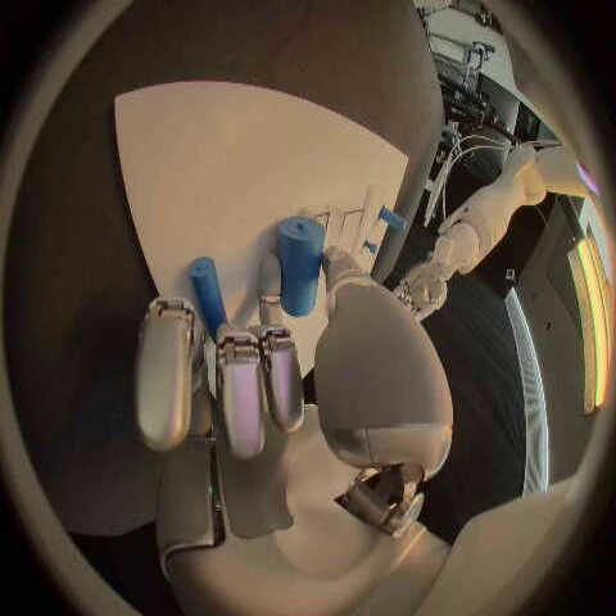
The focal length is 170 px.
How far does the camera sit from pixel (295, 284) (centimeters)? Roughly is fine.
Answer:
13
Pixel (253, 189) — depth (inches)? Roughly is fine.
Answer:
4
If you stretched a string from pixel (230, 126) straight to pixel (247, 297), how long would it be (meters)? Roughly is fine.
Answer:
0.10
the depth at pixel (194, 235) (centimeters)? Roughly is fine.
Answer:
8
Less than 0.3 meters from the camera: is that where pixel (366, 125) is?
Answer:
yes
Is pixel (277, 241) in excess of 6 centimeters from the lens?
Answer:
yes
